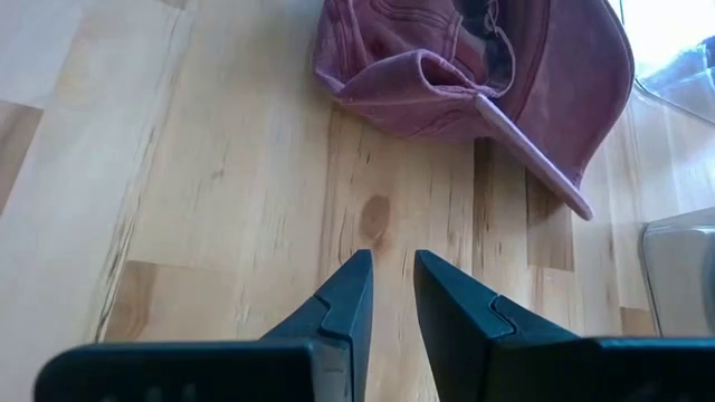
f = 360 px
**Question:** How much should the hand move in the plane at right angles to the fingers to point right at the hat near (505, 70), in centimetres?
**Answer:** You'd go 8.0 cm to the right and 5.4 cm up.

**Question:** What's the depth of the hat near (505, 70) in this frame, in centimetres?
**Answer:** Maybe 23.0 cm.

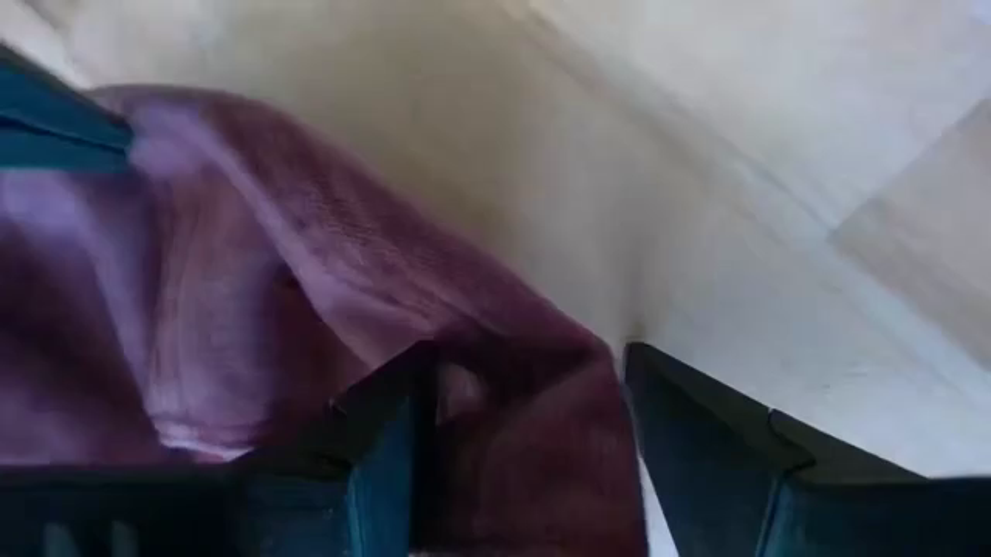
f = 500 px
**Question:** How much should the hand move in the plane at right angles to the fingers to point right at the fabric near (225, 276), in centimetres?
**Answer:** You'd go 7.6 cm to the left and 1.6 cm up.

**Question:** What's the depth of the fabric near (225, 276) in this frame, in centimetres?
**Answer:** Maybe 11.9 cm.

